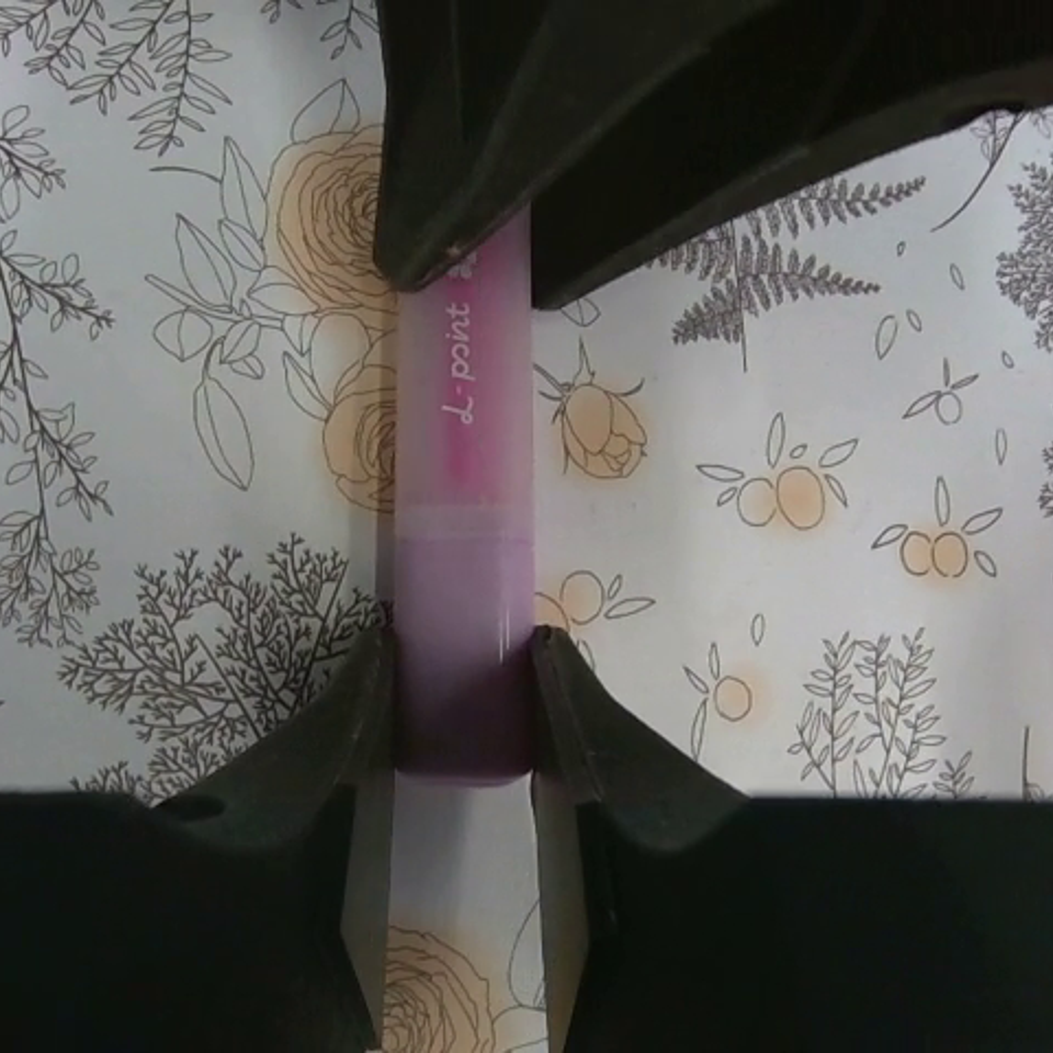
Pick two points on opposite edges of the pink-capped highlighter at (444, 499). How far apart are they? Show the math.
Physical size: about 2.3 cm
Edges: (395, 499), (531, 499)
Apparent size = 531 - 395 = 136 px
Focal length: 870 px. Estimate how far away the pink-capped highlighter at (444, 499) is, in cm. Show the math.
Depth = focal length * physical size / apparent size = 870 * 2.3 / 136 = 14.7 cm
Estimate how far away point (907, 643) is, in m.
0.177
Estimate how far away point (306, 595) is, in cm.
15.2
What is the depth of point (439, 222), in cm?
12.5
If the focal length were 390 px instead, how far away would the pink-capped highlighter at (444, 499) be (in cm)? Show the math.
Depth = focal length * physical size / apparent size = 390 * 2.3 / 136 = 6.6 cm
